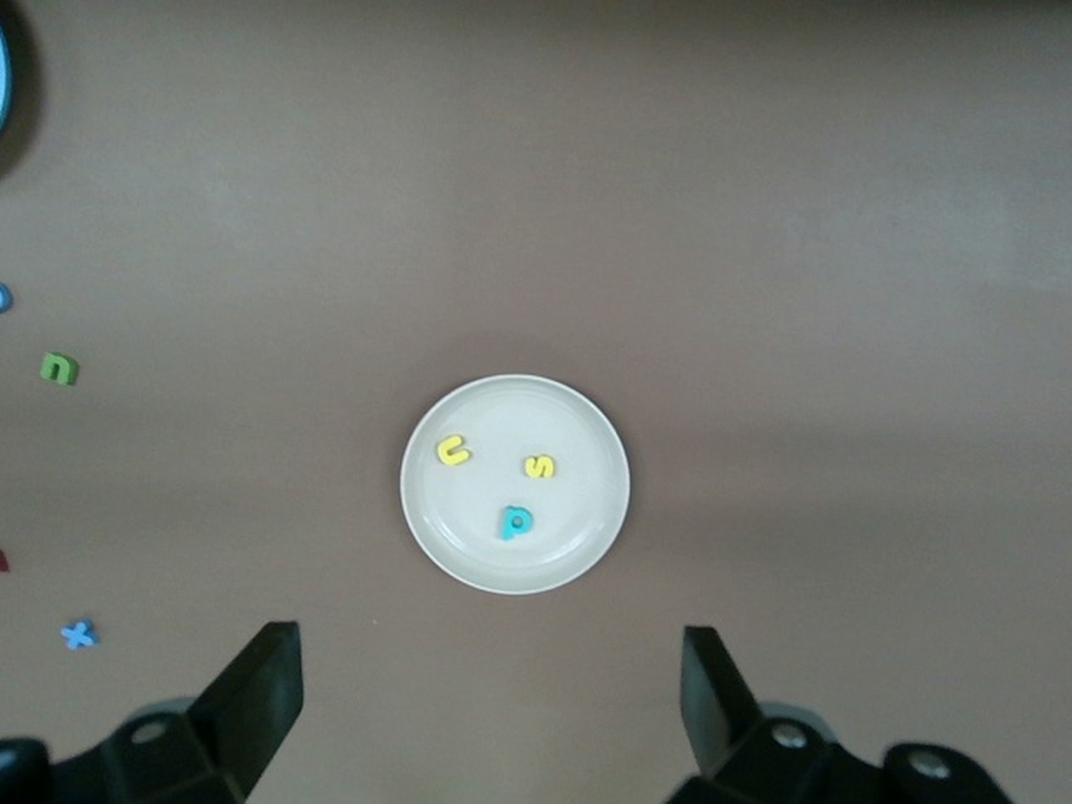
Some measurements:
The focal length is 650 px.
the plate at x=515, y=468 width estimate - 19.8 cm
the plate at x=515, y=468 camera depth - 57.7 cm
